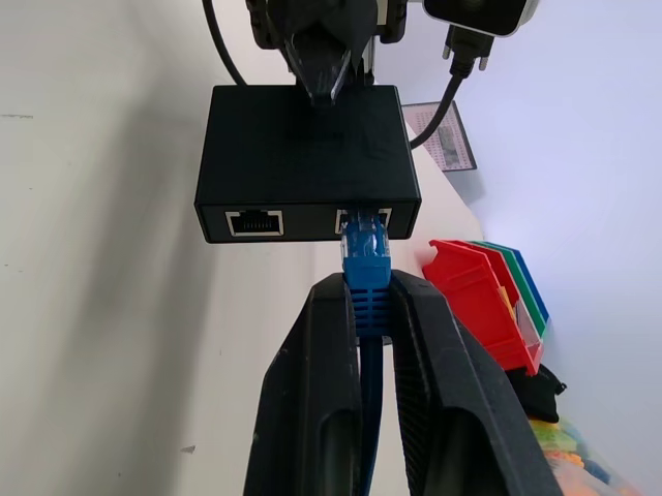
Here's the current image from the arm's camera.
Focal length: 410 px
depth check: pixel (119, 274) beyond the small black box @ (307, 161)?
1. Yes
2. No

1. Yes

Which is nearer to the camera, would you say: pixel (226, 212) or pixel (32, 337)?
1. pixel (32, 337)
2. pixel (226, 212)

2. pixel (226, 212)

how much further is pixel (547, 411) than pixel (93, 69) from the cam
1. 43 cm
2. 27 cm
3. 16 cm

2. 27 cm

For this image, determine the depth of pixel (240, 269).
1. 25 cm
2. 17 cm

1. 25 cm

